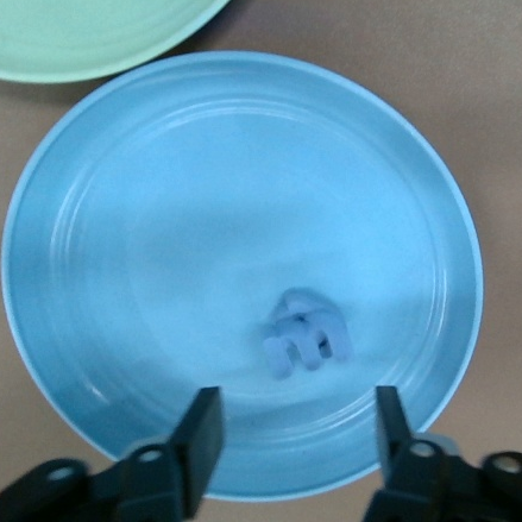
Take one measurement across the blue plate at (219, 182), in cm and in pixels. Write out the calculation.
Real size: about 19.5 cm
Edges: (17, 186), (469, 359)
Size in the image = sqrt((469 - 17)^2 + (359 - 186)^2) = 484 px
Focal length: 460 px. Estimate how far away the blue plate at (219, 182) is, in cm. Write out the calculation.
Distance from the camera = focal length * real size / size in the image = 460 * 19.5 / 484 = 18.5 cm
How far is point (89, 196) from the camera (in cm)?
19.4
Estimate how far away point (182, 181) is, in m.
0.20
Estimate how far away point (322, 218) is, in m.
0.20
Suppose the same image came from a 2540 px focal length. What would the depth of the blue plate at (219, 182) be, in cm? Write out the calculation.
Distance from the camera = focal length * real size / size in the image = 2540 * 19.5 / 484 = 102.3 cm
